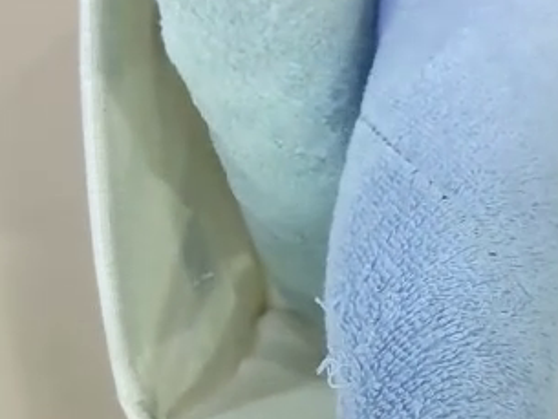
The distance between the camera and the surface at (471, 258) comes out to 100 mm.
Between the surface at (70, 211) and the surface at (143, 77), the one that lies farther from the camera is the surface at (70, 211).
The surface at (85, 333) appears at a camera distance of 378 mm.
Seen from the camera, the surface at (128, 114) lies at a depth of 214 mm.
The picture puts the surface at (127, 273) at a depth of 214 mm.
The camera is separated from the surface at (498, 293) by 98 mm.
